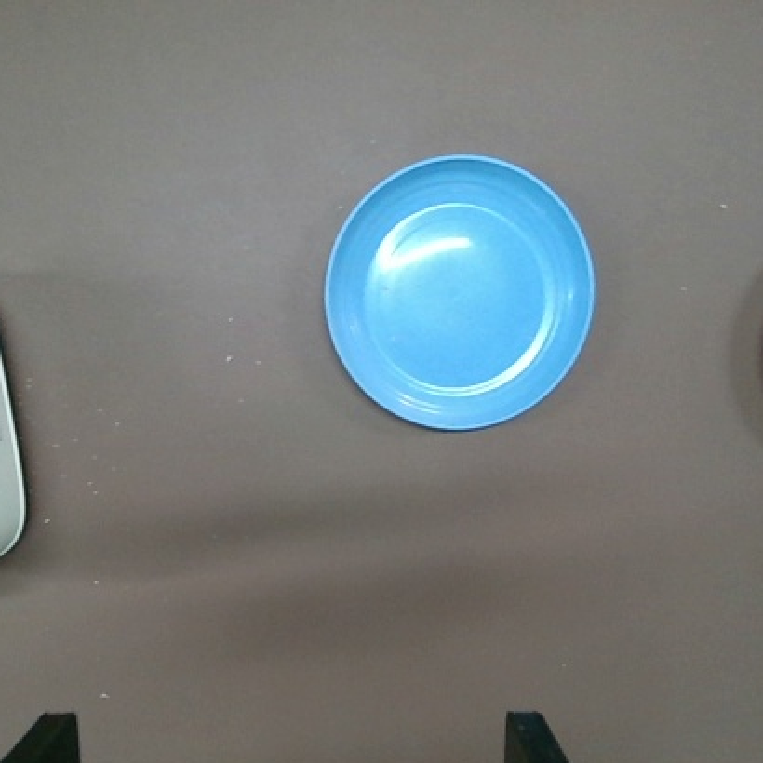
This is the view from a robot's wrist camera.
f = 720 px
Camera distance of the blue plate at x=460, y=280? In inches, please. 21.5in.
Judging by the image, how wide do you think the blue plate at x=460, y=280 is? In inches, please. 7.8in.
